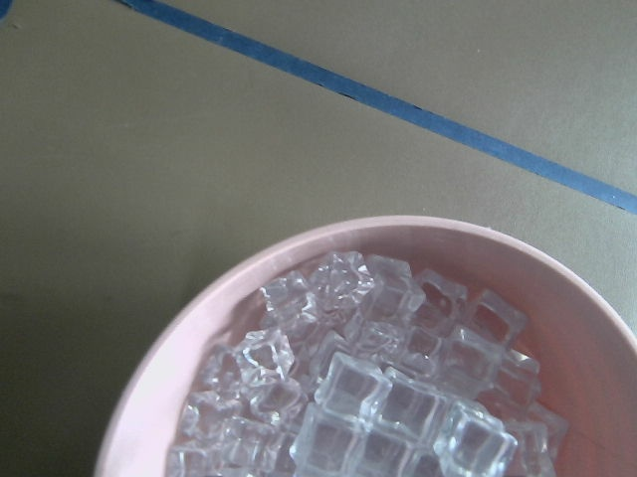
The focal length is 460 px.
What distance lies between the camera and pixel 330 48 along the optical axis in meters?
0.26

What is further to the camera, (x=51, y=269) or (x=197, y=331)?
(x=51, y=269)

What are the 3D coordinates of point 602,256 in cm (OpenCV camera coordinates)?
(16.0, 1.1, 26.0)

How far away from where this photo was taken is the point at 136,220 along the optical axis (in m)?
0.24

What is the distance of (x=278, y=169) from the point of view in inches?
9.87

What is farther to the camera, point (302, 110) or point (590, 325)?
point (302, 110)

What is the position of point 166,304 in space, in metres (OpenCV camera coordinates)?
(-0.081, 0.036, 0.244)

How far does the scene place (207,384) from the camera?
0.651ft

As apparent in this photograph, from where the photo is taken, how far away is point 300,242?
15.3 centimetres

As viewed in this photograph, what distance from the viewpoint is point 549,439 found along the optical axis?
0.665 feet

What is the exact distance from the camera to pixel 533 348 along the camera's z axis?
205 mm

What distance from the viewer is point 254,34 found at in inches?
10.00

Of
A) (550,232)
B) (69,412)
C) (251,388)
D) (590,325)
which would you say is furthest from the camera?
(550,232)

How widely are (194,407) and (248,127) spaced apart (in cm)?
14.4

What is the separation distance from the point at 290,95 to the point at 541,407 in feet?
0.65

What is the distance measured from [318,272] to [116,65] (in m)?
0.16

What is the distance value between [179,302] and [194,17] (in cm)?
15.6

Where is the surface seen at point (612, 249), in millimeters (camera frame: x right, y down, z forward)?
(166, 7, 261)

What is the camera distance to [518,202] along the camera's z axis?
0.847ft

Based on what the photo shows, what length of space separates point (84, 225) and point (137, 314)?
0.06m

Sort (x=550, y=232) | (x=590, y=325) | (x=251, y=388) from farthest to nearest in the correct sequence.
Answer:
(x=550, y=232), (x=251, y=388), (x=590, y=325)

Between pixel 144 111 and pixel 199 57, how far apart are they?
4.2 centimetres

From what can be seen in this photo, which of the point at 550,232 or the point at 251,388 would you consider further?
the point at 550,232
